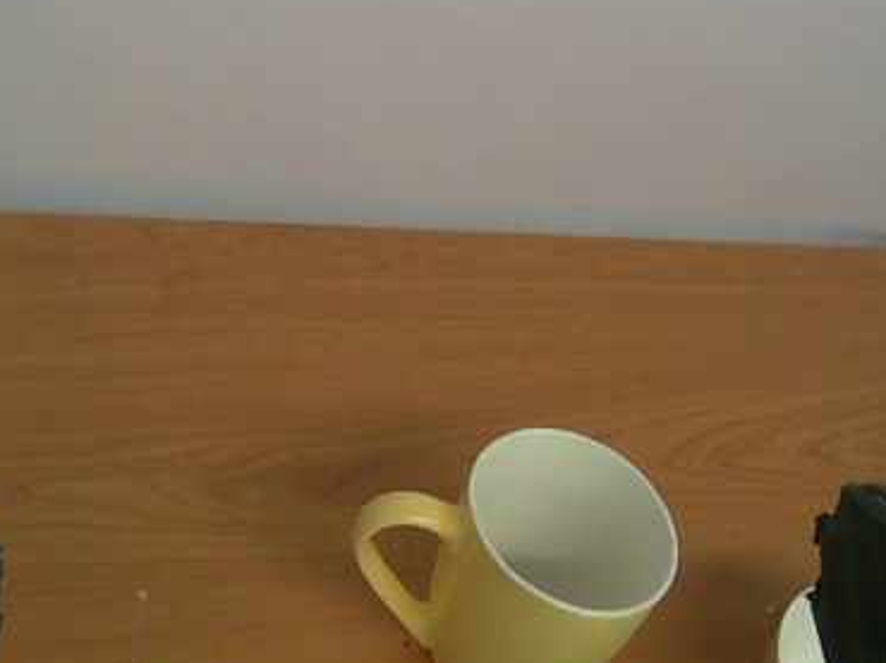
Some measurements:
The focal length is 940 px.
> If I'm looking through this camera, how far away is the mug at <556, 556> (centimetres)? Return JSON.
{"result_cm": 38.7}
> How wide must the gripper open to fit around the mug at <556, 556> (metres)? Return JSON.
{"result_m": 0.079}
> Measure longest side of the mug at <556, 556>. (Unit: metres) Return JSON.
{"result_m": 0.112}
